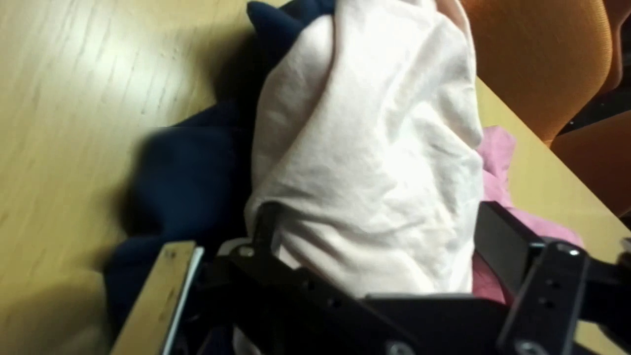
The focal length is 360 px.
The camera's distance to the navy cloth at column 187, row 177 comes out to 0.169 meters.
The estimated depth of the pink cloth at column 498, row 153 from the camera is 0.381 meters.
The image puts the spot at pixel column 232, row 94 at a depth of 0.220 meters.
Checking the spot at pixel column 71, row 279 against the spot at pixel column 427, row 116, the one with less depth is the spot at pixel column 71, row 279.
